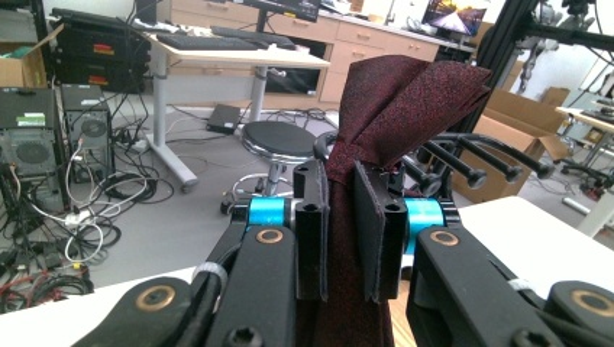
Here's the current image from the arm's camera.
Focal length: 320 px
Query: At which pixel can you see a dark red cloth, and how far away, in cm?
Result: [394, 109], 11 centimeters
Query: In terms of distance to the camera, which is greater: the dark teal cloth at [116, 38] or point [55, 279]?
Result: dark teal cloth not found
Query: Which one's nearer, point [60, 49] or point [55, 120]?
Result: point [55, 120]
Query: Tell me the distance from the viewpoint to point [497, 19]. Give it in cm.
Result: 117
